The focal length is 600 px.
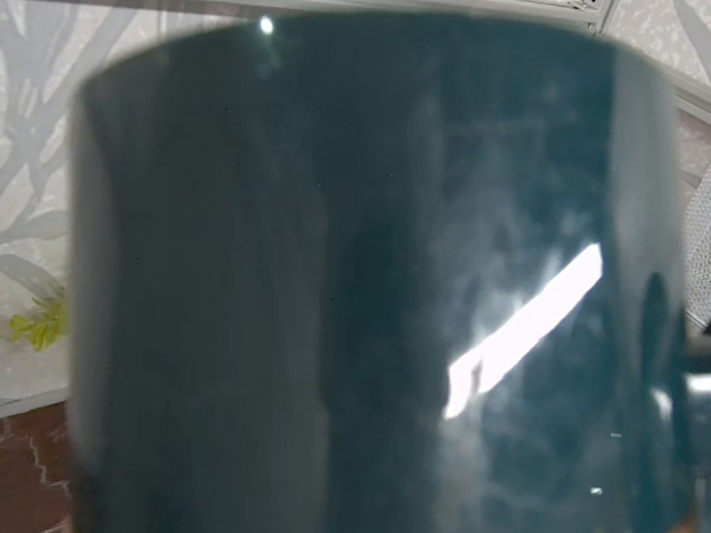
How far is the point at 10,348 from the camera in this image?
59.9cm

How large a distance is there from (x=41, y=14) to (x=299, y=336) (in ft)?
1.660

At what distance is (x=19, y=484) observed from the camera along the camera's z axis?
0.544 metres

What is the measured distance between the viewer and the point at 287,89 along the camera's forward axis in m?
0.049

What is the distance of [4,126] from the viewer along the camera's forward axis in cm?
49.7

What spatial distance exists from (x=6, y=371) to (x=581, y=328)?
0.665 meters

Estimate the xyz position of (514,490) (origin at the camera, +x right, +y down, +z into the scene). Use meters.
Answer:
(0.013, 0.017, 0.049)

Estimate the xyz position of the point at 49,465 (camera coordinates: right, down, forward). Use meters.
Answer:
(-0.270, 0.168, 0.563)

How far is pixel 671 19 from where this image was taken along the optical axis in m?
0.704

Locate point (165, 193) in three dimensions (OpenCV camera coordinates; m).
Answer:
(-0.016, -0.006, 0.053)

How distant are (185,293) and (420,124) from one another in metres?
0.024

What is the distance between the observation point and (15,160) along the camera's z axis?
1.685ft

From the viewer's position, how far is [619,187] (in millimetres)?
53

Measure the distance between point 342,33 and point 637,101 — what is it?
2.9 cm

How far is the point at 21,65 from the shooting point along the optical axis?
1.574ft

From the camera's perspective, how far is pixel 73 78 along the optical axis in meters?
0.503
